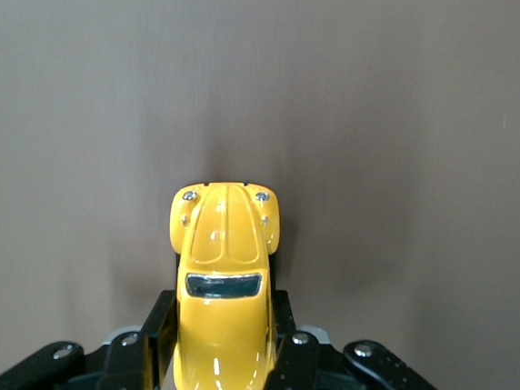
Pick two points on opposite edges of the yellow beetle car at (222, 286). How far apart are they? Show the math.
Real size ≈ 3.6 cm
Edges: (176, 286), (270, 286)
Size in pixels = 270 - 176 = 94 px
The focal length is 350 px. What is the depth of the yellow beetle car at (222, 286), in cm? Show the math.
Depth = focal length × real size / size in pixels = 350 × 3.6 / 94 = 13.4 cm
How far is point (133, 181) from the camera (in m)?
0.163
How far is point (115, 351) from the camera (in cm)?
11.0
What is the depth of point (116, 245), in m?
0.166
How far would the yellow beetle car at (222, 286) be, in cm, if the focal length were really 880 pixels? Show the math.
Depth = focal length × real size / size in pixels = 880 × 3.6 / 94 = 33.7 cm
